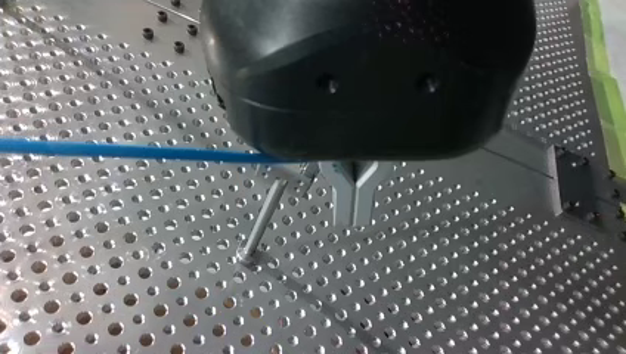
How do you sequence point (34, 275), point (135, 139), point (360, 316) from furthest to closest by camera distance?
1. point (135, 139)
2. point (360, 316)
3. point (34, 275)

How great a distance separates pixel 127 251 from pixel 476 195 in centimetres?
32.4

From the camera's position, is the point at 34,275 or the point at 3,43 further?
the point at 3,43

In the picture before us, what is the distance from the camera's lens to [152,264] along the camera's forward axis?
308 millimetres

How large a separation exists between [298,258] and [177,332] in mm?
102

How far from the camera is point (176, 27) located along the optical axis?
0.44 m

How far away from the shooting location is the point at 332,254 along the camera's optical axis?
1.174 ft

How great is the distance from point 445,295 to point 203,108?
0.866 ft

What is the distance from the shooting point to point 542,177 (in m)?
0.50

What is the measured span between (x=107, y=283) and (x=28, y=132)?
0.14m

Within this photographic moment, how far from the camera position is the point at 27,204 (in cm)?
30.4

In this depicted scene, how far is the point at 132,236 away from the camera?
0.32 meters

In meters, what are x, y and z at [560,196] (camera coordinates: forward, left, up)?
(0.481, -0.259, -0.011)

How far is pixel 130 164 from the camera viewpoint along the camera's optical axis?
0.34m

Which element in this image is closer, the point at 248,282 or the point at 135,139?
the point at 248,282

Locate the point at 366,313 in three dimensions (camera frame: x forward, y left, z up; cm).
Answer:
(33.9, -3.8, -9.5)

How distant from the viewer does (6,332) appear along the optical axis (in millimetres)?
260

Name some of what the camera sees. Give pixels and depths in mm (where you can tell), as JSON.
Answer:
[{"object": "thin post", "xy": [260, 224], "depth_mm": 294}, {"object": "blue cable", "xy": [133, 151]}]
